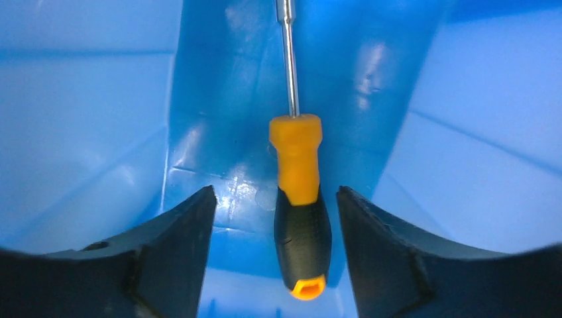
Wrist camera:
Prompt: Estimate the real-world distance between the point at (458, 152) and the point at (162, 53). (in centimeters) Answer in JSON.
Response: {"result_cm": 17.4}

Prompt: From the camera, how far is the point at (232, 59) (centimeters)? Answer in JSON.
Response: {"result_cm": 14.3}

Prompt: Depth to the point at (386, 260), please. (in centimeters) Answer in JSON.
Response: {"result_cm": 8.2}

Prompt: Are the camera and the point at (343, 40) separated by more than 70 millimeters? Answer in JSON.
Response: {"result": true}

